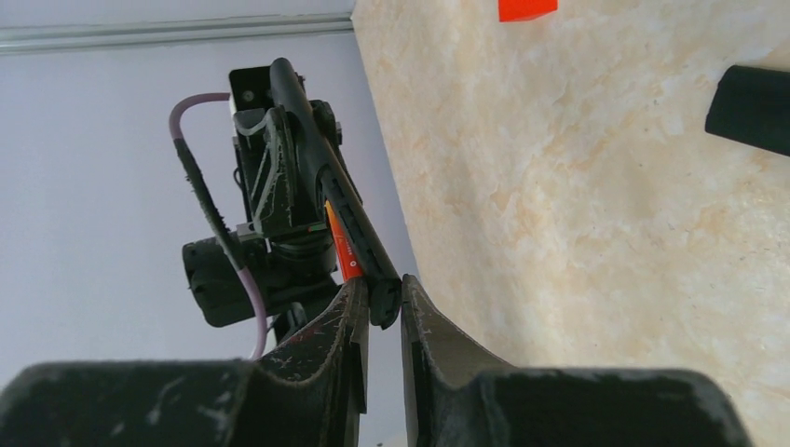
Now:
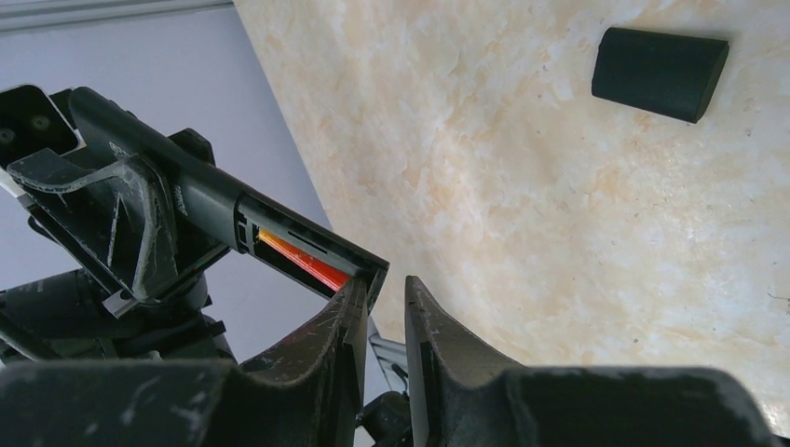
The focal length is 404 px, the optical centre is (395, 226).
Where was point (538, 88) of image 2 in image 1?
[645, 122]
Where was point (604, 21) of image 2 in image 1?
[727, 59]
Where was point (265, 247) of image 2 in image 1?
moved
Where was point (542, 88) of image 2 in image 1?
[650, 122]
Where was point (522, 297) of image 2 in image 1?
[600, 333]
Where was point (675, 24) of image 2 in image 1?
out of view
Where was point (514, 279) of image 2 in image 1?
[594, 314]
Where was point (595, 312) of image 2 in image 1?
[682, 358]
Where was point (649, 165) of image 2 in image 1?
[763, 207]
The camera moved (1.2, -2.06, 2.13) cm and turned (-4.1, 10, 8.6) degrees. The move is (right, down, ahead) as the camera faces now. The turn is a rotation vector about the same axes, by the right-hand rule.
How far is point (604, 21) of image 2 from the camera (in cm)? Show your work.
Same point in image 1: (727, 59)
Lens distortion: small
Corrected for the turn = (727, 59) rotated by (4.1, -10, -8.6) degrees = (605, 5)
Shift in y = 5 − 21 = -16 px
Pixels from centre = 5 − 226 = -221 px
Depth = (focal length × move down − pixels from centre × move ahead) / shift = (404 × (-2.06) − (-221) × 2.13) / (-16) = (-832.24 − (-470.73)) / (-16) = -361.51 / (-16) = 22.6 cm
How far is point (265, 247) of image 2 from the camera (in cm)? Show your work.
Same point in image 1: it moved, so can't triangulate
Depth ≈ 15.6 cm
